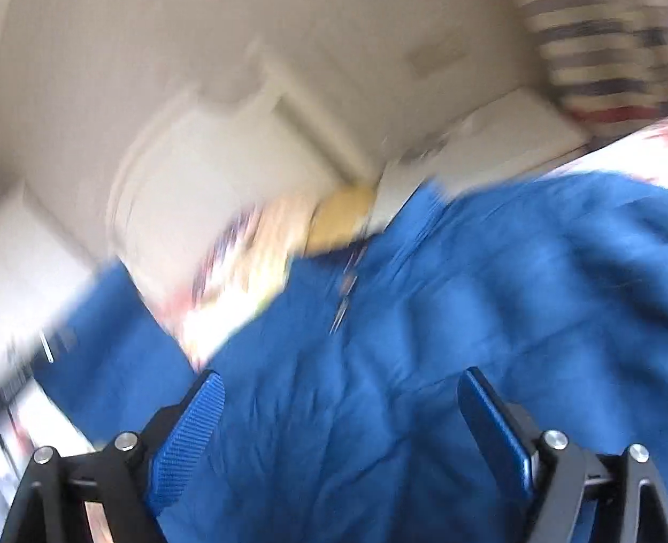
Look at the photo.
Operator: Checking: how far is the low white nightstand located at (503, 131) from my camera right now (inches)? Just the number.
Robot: 25.6
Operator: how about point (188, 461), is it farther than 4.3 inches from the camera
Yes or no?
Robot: No
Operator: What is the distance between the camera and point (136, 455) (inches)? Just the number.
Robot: 2.4
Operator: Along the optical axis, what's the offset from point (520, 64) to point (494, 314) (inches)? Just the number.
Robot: -20.7
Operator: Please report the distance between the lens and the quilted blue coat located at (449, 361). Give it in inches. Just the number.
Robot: 6.5
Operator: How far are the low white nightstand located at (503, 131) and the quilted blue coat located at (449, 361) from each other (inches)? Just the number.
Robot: 27.4
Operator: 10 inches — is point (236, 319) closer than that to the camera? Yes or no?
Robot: No
